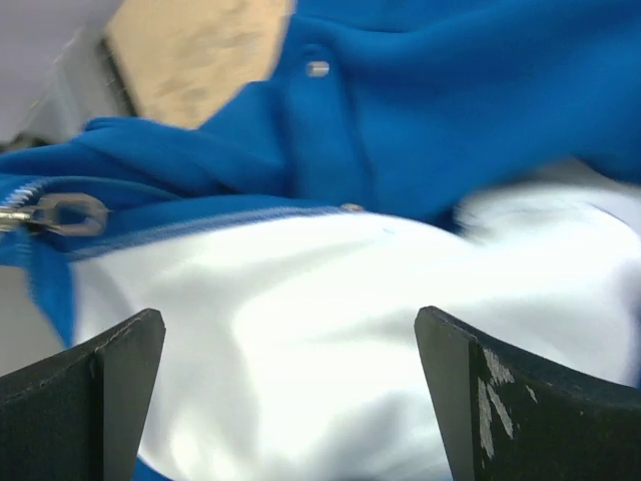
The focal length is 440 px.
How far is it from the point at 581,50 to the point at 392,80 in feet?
0.39

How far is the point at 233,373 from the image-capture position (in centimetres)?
22.7

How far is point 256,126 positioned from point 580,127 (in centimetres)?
21.9

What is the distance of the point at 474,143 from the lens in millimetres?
269

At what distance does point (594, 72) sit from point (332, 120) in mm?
174

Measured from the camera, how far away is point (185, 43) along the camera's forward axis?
493mm

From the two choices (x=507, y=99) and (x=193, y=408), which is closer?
(x=193, y=408)

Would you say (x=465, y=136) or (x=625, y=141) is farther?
(x=465, y=136)

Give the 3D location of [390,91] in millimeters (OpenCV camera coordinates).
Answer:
(49, -106, 313)

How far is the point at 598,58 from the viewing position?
0.720 ft

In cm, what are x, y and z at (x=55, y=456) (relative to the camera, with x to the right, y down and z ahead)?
(-5.1, 4.2, 8.0)

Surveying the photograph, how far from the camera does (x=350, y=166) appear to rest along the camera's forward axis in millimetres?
320

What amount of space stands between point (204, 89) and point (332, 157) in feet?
0.70

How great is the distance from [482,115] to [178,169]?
0.600 ft

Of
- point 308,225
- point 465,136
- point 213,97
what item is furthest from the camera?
point 213,97

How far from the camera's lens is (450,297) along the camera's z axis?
209 mm

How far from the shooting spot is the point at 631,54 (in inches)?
8.27

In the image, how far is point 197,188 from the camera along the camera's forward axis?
25.9 centimetres

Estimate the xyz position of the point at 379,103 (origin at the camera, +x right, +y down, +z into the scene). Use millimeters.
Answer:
(42, -100, 323)

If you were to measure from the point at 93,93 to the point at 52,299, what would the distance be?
47.9cm

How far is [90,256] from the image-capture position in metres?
0.21

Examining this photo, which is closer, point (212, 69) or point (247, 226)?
point (247, 226)

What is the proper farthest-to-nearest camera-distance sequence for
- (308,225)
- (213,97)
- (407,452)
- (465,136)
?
1. (213,97)
2. (465,136)
3. (308,225)
4. (407,452)
